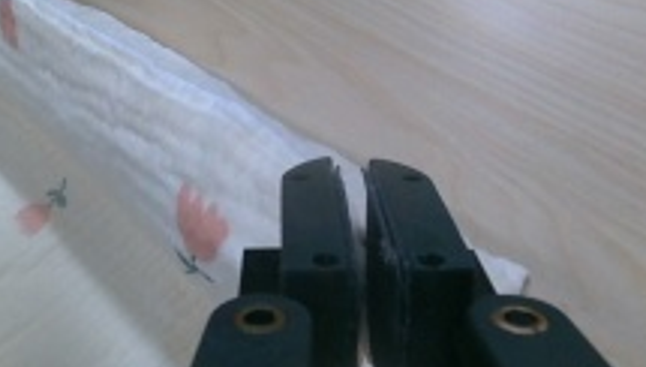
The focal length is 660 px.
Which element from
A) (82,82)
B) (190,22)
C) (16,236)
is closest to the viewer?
(82,82)

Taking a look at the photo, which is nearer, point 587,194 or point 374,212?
point 374,212

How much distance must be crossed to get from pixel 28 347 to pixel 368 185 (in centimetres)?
16.6

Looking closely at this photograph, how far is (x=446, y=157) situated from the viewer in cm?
24.0

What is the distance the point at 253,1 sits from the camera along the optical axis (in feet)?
1.07

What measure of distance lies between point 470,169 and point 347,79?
7.2 cm

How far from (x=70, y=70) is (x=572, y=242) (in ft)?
0.53

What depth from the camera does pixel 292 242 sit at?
8.2 cm

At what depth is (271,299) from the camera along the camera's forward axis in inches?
2.85

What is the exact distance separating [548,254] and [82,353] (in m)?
0.15

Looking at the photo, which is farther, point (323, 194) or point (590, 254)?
point (590, 254)

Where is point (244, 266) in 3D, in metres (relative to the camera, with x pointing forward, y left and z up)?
(0.085, 0.010, -0.011)

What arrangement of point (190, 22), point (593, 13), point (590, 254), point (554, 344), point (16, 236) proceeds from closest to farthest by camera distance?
point (554, 344) → point (590, 254) → point (16, 236) → point (593, 13) → point (190, 22)

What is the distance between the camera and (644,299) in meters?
0.19

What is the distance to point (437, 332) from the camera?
0.08 metres

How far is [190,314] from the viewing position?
0.700ft

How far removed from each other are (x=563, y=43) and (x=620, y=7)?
0.109 feet

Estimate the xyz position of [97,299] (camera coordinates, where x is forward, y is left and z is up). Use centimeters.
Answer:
(22.4, 7.8, -4.0)

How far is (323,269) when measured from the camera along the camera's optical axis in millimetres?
76

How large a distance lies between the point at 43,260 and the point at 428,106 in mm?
158

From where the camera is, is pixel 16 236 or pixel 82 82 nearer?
pixel 82 82

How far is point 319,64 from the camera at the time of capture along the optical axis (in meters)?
0.29

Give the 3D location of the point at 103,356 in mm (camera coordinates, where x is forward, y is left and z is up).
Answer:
(208, 71, -56)
